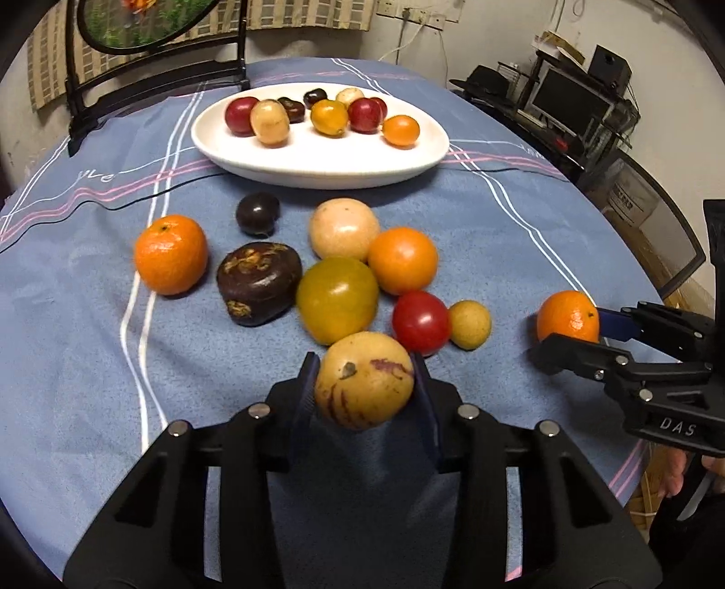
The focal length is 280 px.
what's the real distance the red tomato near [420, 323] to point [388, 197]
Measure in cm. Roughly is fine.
13
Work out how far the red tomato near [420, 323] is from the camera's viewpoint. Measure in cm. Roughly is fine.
12
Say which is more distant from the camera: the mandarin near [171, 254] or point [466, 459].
mandarin near [171, 254]
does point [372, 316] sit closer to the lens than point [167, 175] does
yes
